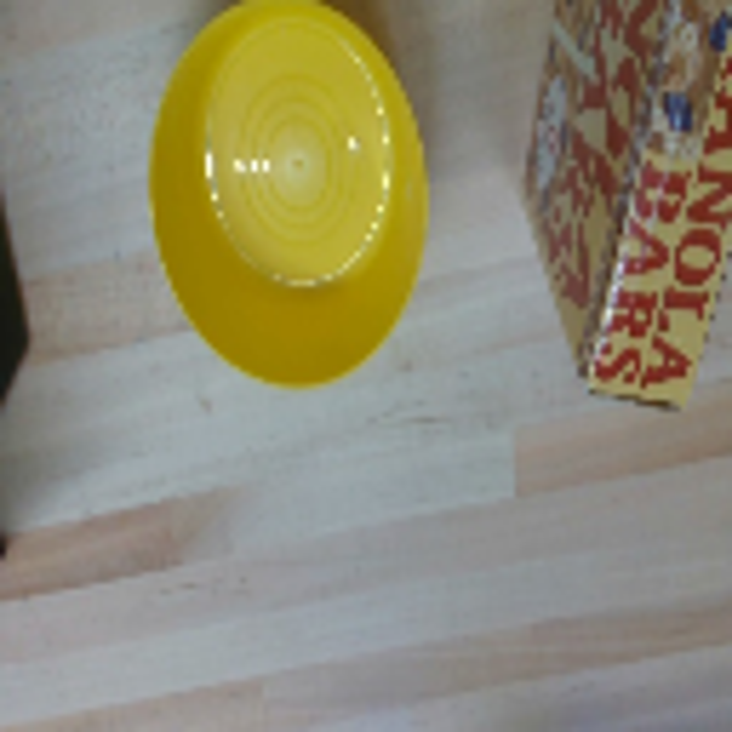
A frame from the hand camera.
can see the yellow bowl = Y.
